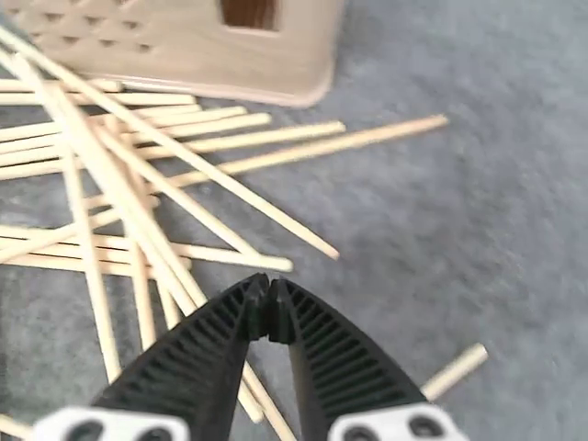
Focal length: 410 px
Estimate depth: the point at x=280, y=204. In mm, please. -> 207 mm
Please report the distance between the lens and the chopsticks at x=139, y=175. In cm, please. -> 19.4 cm
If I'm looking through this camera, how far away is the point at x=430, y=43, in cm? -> 22.9 cm
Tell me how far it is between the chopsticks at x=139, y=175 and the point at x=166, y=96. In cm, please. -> 4.4 cm
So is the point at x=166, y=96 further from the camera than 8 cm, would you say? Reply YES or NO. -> YES
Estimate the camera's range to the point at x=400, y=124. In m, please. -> 0.218 m
